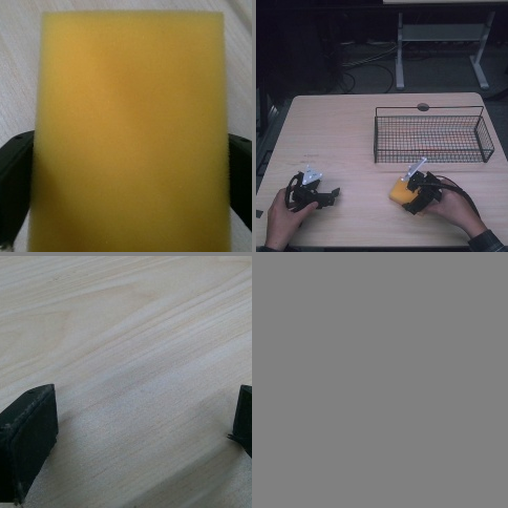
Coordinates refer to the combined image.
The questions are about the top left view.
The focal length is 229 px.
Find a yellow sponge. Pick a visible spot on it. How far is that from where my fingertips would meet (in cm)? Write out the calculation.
Where the fingertips would meet: pixel (122, 139), depth ~ 11.2 cm
Yellow sponge: pixel (129, 130), depth ~ 7.7 cm
Ahead = object depth - fingertip depth = 7.7 - 11.2 = -3.5 cm
Right of the fingertips ~ 0.0 cm
Down from the fingertips ~ -0.5 cm
Total distance = sqrt(ahead**2 + right**2 + down**2) = sqrt((-3.5)**2 + 0.0**2 + (-0.5)**2) = 3.5 cm
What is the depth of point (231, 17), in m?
0.12
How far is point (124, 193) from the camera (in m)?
0.08
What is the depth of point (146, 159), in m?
0.08
